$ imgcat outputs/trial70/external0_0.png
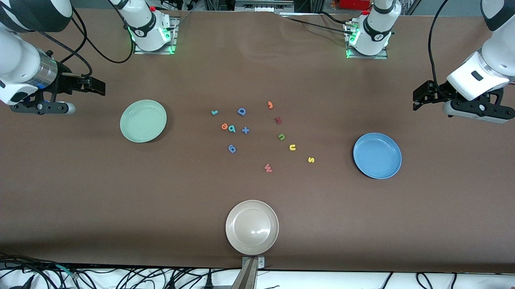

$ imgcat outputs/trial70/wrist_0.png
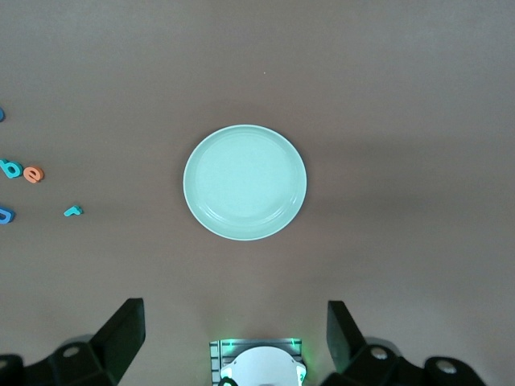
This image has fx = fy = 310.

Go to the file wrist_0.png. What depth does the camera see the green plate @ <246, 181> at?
521 mm
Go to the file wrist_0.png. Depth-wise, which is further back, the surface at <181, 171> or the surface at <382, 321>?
The surface at <382, 321>
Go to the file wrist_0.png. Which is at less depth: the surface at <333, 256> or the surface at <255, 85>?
The surface at <255, 85>
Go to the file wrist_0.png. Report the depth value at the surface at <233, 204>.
535 mm
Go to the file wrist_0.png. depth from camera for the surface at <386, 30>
447 mm
